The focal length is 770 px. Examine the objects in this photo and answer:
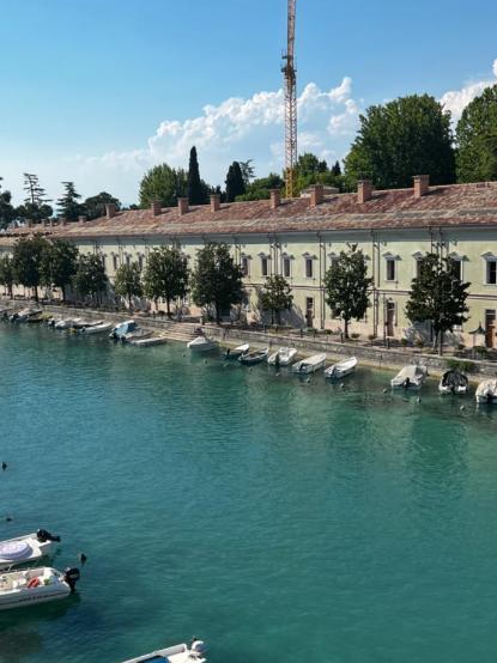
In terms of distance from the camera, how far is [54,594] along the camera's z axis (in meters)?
20.1

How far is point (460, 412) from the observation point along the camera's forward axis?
123 feet

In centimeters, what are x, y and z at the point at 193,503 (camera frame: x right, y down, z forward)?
(-197, 614, 2712)

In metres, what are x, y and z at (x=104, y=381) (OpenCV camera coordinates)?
(-9.15, 3.17, 48.15)

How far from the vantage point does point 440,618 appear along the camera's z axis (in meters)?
19.5

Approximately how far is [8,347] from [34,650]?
47.8 m

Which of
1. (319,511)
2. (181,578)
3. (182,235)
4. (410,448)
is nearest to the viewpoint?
(181,578)

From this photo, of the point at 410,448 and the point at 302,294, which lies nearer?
the point at 410,448

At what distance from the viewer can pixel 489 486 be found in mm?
28358

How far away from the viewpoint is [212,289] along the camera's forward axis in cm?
5930

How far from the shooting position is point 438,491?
2810cm

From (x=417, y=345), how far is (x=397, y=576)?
28.6 metres

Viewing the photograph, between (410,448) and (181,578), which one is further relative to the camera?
(410,448)

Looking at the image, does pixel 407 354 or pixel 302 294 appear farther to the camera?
pixel 302 294

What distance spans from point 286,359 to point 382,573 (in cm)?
2750

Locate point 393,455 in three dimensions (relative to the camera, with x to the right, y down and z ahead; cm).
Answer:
(595, 513, 3203)

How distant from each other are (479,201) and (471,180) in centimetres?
3696

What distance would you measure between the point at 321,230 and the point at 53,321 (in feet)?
101

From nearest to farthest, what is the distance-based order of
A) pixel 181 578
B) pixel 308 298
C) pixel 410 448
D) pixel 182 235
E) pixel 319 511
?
1. pixel 181 578
2. pixel 319 511
3. pixel 410 448
4. pixel 308 298
5. pixel 182 235

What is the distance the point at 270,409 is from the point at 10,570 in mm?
19671

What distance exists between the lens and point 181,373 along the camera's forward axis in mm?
49045

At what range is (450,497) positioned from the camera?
2752 cm

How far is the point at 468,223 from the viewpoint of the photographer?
1753 inches
